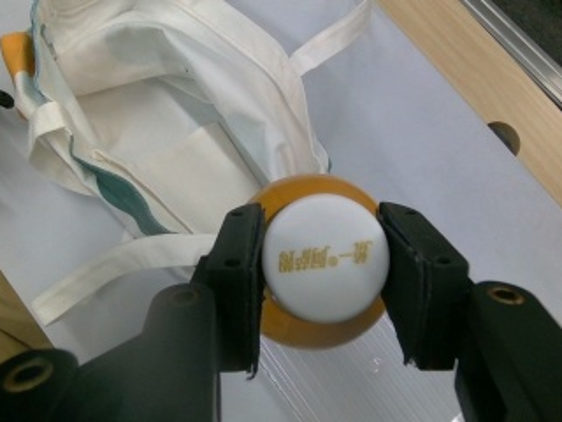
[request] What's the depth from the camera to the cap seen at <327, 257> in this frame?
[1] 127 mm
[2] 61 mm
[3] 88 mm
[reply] 3
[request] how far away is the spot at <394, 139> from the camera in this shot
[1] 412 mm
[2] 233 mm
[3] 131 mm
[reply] 1
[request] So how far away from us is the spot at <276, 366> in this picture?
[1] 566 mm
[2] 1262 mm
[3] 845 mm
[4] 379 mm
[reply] 4
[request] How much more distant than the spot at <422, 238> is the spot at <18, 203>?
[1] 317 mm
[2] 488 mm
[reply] 1
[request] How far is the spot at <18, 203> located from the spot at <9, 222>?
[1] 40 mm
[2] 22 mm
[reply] 2
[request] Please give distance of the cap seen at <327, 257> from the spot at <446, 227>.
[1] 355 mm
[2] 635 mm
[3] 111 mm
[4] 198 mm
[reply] 1
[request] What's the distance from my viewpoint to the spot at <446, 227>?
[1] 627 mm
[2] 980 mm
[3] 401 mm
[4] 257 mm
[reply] 3
